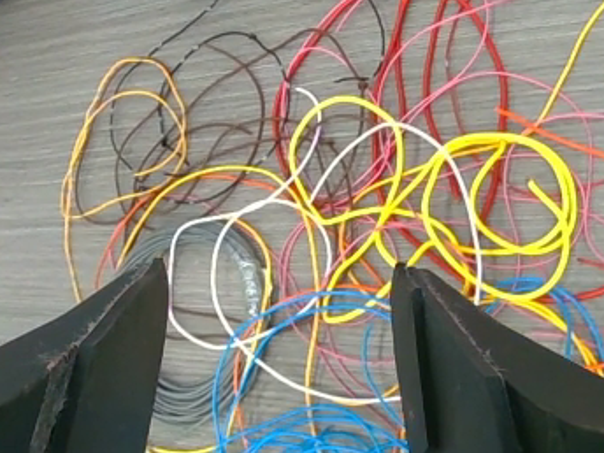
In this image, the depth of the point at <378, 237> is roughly 36.9 cm.
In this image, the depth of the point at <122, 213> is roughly 46.4 cm.
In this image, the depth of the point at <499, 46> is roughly 37.3 cm.
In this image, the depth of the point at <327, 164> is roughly 40.2 cm.
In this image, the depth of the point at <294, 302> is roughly 38.5 cm.
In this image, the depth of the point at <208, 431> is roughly 40.0 cm.
